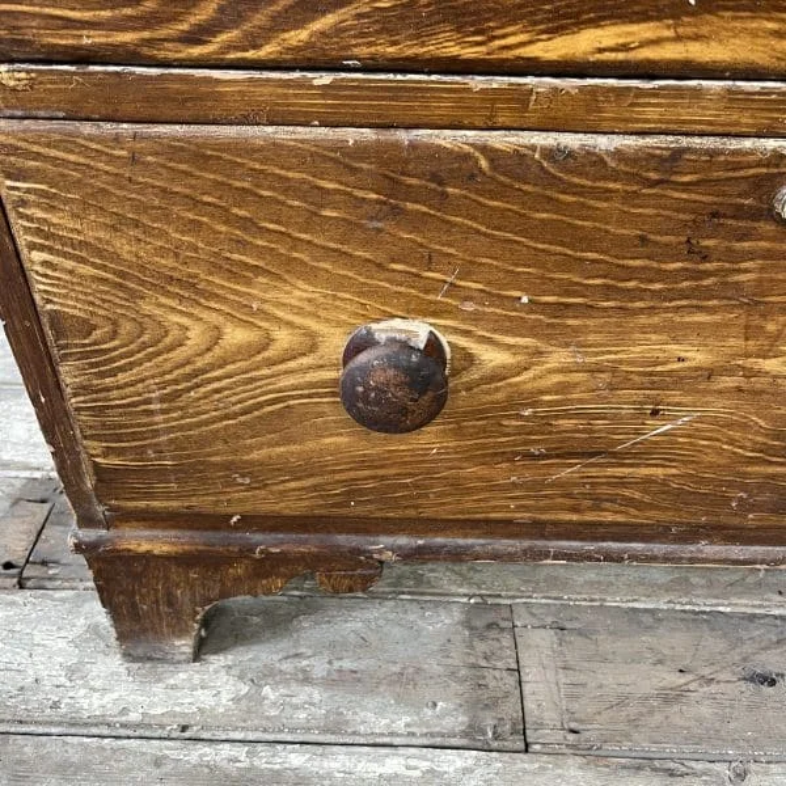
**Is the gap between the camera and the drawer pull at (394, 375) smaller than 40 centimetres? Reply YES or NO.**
NO

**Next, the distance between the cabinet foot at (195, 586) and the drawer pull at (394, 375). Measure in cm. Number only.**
19.9

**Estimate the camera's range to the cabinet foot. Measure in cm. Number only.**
70.8

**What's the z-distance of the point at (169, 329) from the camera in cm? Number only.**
60.5

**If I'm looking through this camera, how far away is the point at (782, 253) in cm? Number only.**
57.4

